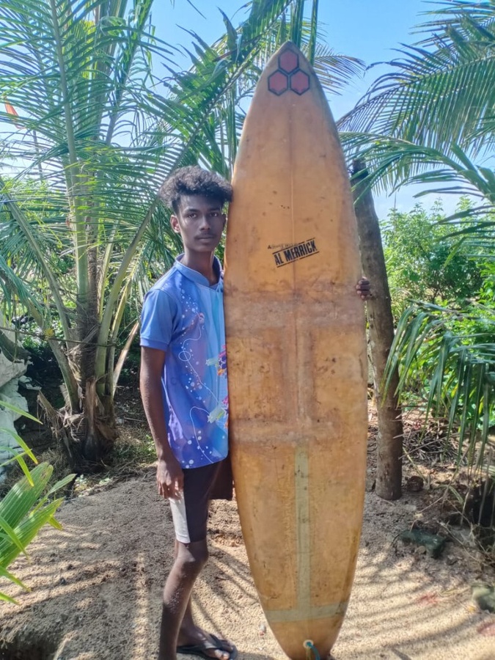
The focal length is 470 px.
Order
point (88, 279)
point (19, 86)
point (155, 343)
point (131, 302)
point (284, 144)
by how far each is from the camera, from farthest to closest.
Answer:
point (131, 302)
point (88, 279)
point (19, 86)
point (284, 144)
point (155, 343)

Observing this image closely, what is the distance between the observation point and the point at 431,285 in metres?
5.40

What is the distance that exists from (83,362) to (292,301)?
2.68 meters

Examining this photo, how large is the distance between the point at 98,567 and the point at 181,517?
1250 millimetres

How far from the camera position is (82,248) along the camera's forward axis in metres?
3.68

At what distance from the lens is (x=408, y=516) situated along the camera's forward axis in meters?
2.85

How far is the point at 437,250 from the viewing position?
506cm

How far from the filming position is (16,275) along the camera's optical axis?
3156mm

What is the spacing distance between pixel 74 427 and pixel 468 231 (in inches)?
140

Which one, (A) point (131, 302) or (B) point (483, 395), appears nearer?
(B) point (483, 395)

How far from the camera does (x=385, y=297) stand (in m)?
2.96

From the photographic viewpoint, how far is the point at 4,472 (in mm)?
4480

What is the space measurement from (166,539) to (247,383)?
148 centimetres

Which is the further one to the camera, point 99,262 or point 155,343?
point 99,262

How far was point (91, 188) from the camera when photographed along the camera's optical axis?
2.84 meters

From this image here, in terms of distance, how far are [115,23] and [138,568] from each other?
3313 millimetres

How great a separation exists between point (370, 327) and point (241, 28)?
1812mm

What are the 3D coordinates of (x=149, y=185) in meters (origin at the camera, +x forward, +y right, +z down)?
(2.82, -0.59, -0.87)

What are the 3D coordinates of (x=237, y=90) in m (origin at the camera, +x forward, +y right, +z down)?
(2.69, -0.05, -1.37)

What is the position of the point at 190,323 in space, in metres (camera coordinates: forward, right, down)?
(1.56, -0.19, -0.02)

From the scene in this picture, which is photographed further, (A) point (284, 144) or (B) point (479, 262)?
(B) point (479, 262)

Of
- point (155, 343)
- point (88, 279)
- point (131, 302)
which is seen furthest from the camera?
point (131, 302)

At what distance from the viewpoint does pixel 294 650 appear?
71.4 inches
